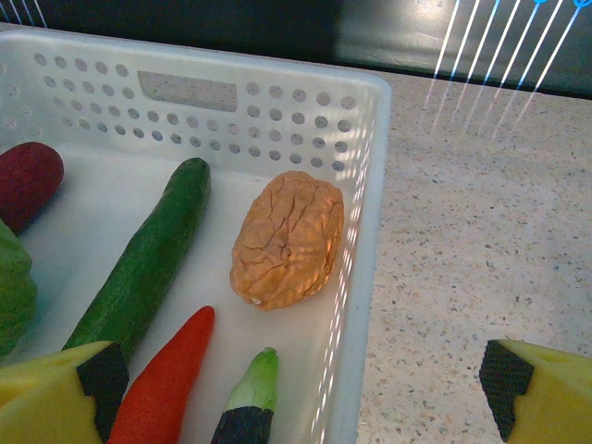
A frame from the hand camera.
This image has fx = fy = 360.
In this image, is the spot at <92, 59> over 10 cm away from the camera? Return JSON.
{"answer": true}
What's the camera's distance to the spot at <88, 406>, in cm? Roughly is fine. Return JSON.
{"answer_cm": 8}
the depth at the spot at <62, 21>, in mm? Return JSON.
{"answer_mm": 464}
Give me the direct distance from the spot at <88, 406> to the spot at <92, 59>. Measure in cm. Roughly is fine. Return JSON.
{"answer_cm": 23}
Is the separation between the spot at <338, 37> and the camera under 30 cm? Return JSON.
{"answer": false}
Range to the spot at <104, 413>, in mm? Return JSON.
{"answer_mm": 85}
